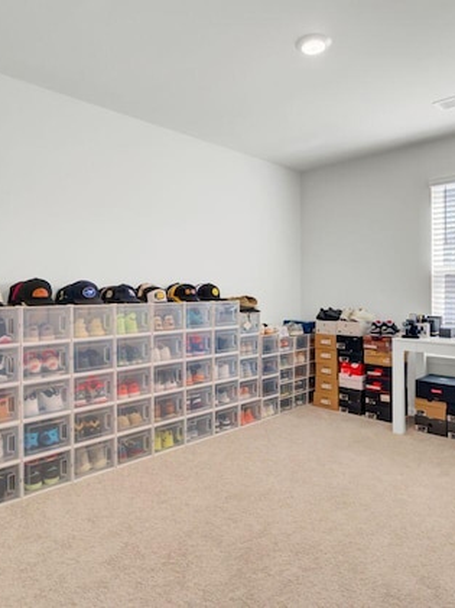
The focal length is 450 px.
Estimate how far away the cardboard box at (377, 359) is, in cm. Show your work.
Opposite edges: (364, 357), (391, 359)
Physical span ≈ 25.5 cm
Span in the image = sqrt((391 - 364)^2 + (359 - 357)^2) = 27 px
Distance = focal length * physical span / span in the image = 450 * 25.5 / 27 = 425.0 cm
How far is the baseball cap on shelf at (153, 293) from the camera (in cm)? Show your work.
Opposite edges: (136, 293), (167, 293)
Physical span ≈ 23.5 cm
Span in the image = 167 - 136 = 31 px
Distance = focal length * physical span / span in the image = 450 * 23.5 / 31 = 341.1 cm
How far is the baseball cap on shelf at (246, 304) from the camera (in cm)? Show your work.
Opposite edges: (228, 300), (257, 299)
Physical span ≈ 25.8 cm
Span in the image = sqrt((257 - 228)^2 + (300 - 299)^2) = 29 px
Distance = focal length * physical span / span in the image = 450 * 25.8 / 29 = 400.3 cm
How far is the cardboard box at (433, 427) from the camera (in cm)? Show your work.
Opposite edges: (414, 421), (447, 429)
Physical span ≈ 28.5 cm
Span in the image = sqrt((447 - 414)^2 + (429 - 421)^2) = 34 px
Distance = focal length * physical span / span in the image = 450 * 28.5 / 34 = 377.2 cm
